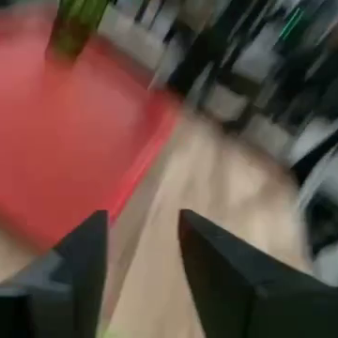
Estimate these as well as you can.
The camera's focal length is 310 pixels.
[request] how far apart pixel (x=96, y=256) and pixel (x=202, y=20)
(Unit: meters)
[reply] 0.685 m.
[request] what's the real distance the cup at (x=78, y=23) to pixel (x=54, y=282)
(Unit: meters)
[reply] 0.563 m.
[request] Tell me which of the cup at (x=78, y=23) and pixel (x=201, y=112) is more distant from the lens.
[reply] Pixel (x=201, y=112).
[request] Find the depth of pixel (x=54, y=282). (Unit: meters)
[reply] 0.055 m.
